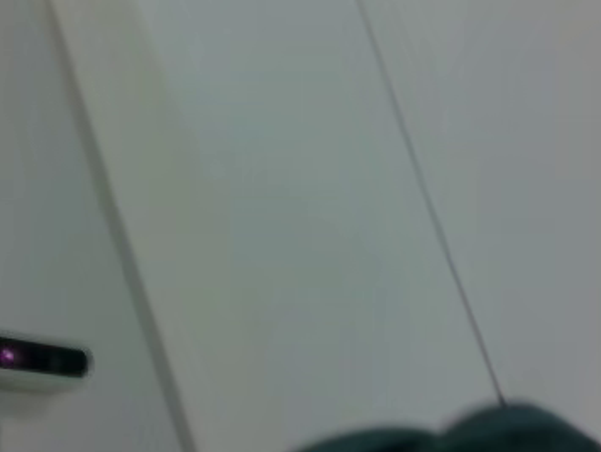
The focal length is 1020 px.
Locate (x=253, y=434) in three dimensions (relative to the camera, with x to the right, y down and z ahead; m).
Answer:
(-0.061, 0.269, 1.310)

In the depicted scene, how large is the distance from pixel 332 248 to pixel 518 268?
0.866ft

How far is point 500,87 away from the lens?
0.72 metres

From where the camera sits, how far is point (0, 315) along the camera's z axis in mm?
1492

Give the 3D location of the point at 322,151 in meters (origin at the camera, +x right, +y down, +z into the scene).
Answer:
(0.020, -0.069, 0.957)

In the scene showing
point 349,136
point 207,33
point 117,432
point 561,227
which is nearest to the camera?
point 561,227

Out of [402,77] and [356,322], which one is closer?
[402,77]

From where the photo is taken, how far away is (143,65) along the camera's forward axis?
1294mm

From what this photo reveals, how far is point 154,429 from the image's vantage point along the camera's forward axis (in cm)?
154.1

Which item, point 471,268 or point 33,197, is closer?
point 471,268

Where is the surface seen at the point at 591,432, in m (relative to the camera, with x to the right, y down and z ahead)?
(0.207, 0.148, 0.744)

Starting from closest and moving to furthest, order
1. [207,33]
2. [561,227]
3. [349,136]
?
[561,227] < [349,136] < [207,33]

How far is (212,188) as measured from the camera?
120.4 cm

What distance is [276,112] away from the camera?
3.320 ft

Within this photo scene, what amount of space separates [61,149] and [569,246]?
103.0 centimetres

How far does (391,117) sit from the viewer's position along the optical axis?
2.779ft

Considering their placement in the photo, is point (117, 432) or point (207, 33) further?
point (117, 432)

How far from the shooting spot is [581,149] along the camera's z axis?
2.216 ft

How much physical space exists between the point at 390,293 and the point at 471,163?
18.8 cm

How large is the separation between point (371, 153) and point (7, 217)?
2.658 feet

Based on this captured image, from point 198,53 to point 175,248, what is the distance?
0.34 metres

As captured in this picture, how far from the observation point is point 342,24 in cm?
87.3

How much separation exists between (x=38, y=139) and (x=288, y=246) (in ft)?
2.11
